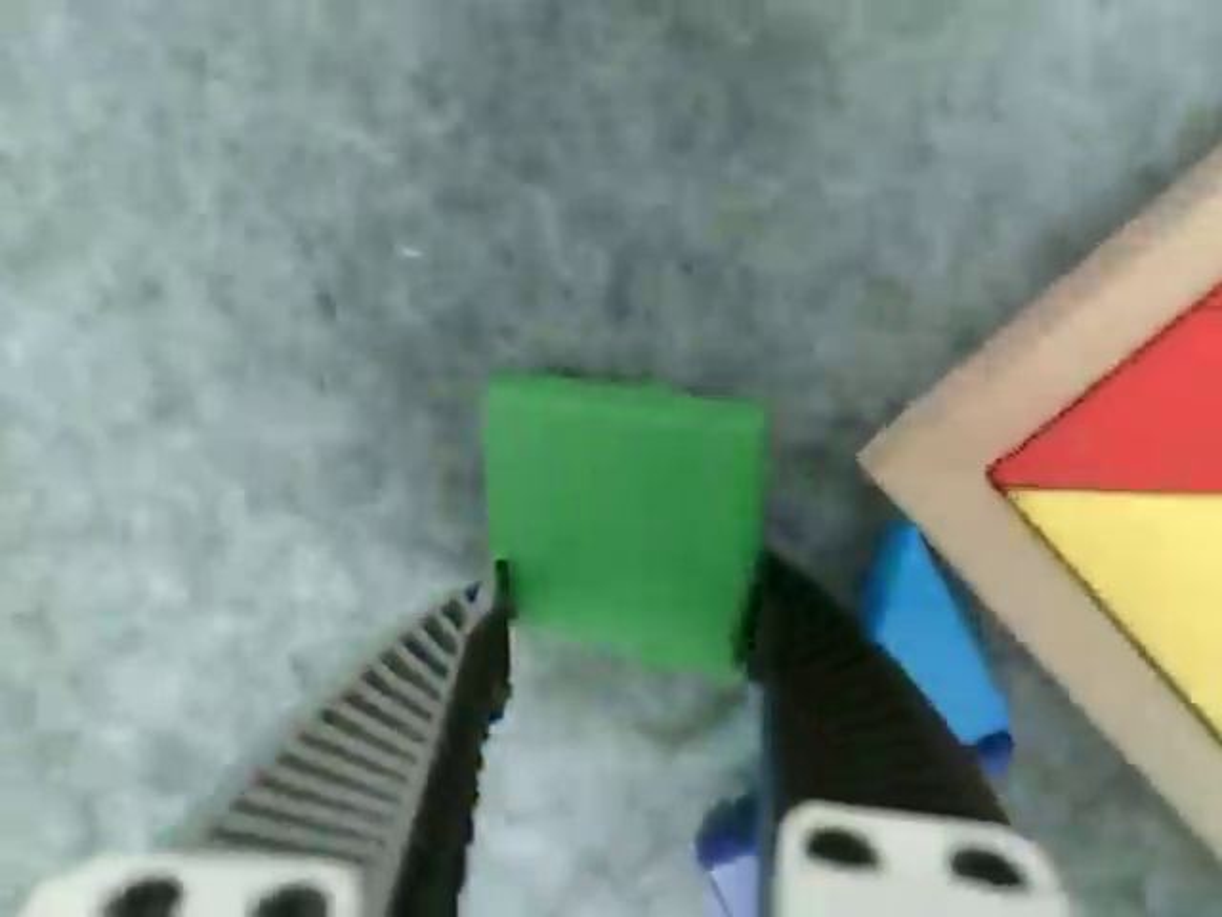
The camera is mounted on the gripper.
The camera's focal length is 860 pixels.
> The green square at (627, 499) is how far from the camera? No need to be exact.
About 0.11m from the camera.
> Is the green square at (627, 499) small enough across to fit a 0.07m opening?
yes
